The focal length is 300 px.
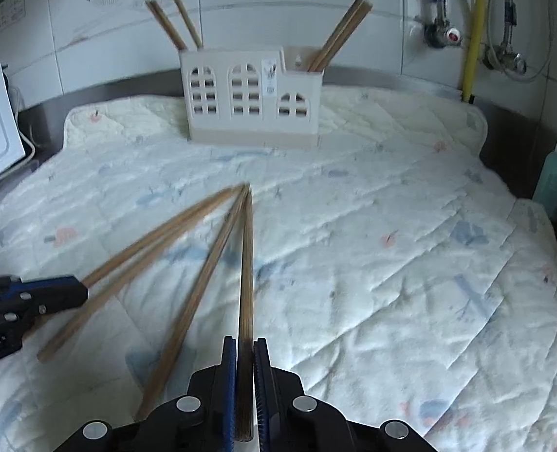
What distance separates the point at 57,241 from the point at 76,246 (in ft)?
0.102

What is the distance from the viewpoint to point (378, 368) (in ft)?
0.464

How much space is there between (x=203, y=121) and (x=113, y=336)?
0.339m

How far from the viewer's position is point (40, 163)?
48.5 cm

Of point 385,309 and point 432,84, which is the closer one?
point 385,309

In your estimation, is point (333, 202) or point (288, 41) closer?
point (333, 202)

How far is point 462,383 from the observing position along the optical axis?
12.9 cm

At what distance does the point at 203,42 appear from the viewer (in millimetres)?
438

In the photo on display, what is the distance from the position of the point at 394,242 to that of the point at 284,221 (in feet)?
0.306

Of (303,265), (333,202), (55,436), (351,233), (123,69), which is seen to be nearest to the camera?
(55,436)

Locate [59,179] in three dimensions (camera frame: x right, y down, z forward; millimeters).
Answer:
(-316, -82, 353)

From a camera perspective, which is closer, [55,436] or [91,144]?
[55,436]

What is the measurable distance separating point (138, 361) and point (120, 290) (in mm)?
62

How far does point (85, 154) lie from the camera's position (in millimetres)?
429

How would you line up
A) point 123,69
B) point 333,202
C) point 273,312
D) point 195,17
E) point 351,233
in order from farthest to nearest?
point 123,69 → point 195,17 → point 333,202 → point 351,233 → point 273,312

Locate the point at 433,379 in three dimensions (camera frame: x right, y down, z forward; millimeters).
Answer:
(88, 79, 134)

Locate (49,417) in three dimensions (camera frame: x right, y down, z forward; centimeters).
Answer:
(-12.0, 9.8, 9.9)

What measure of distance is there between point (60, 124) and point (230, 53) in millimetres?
453

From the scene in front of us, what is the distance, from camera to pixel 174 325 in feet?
0.528

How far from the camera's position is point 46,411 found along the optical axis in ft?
0.334

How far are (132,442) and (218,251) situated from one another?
0.539 ft

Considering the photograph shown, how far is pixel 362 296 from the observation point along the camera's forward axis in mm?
184

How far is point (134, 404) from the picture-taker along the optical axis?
0.117 meters
